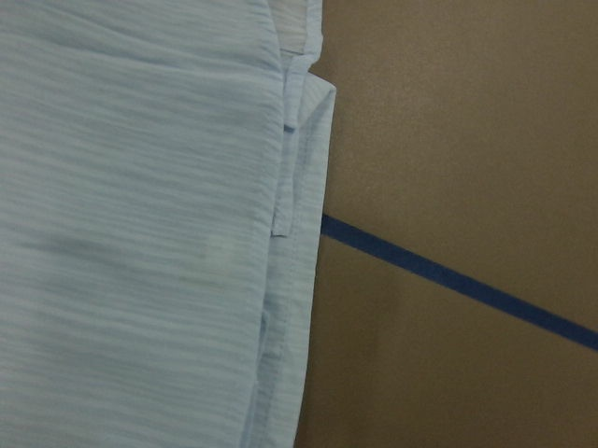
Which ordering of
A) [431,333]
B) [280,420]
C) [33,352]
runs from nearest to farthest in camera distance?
[33,352], [280,420], [431,333]

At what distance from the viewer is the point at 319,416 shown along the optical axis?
7.93 inches

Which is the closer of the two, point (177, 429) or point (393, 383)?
point (177, 429)

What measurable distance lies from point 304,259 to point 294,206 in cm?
2.5

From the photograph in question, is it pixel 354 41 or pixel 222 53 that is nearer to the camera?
pixel 222 53

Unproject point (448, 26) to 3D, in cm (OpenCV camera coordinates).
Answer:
(8.4, -11.1, 24.4)

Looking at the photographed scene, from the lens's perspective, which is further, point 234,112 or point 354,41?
point 354,41

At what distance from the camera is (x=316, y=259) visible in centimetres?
20.6

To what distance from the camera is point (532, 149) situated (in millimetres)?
248

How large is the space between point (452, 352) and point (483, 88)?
0.148m

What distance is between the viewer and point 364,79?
22.7cm

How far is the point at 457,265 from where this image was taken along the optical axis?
228 mm

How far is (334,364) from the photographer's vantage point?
20.6cm

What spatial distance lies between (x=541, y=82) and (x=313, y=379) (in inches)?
8.48

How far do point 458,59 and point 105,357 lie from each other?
235 millimetres

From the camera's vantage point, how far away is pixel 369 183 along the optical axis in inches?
8.70

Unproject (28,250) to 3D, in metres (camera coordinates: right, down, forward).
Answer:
(-0.112, 0.012, 0.177)

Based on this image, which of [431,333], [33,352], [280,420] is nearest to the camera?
[33,352]

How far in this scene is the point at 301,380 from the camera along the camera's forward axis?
0.197 m

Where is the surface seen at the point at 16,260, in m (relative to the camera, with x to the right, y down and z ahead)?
(-0.116, 0.016, 0.176)

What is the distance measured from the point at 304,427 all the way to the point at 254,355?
0.042 metres

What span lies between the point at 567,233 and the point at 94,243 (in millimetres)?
247

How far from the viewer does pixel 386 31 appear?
0.234 meters
